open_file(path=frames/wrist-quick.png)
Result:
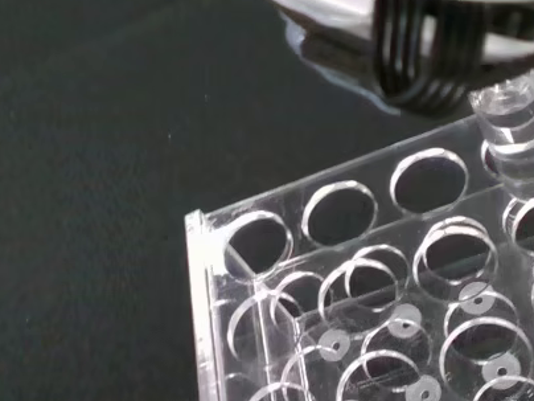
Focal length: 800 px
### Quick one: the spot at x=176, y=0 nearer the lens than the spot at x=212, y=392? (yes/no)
No.

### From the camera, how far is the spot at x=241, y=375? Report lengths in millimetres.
196mm.

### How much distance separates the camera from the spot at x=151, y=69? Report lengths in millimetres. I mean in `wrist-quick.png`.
382mm.

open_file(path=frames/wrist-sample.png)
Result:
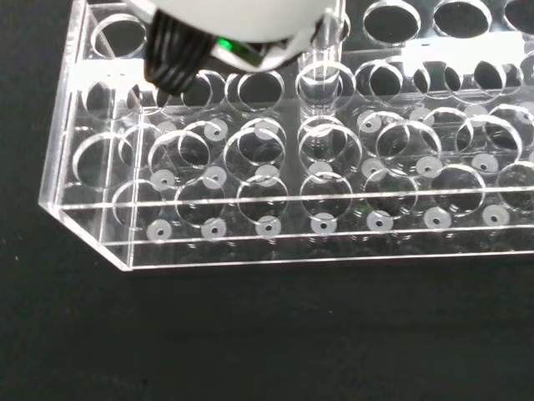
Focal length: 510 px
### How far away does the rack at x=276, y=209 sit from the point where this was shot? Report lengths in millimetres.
226mm.

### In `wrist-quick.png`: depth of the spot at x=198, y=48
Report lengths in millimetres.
377mm.

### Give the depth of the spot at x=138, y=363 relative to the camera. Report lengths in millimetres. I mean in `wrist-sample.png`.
210mm.

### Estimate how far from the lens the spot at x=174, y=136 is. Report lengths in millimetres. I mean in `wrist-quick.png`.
352mm.

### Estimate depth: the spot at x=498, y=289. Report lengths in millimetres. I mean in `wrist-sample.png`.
212mm.

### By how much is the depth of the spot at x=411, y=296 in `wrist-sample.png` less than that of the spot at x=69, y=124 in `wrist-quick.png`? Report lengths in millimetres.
170mm.

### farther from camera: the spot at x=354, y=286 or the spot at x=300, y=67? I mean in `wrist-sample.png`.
The spot at x=354, y=286.

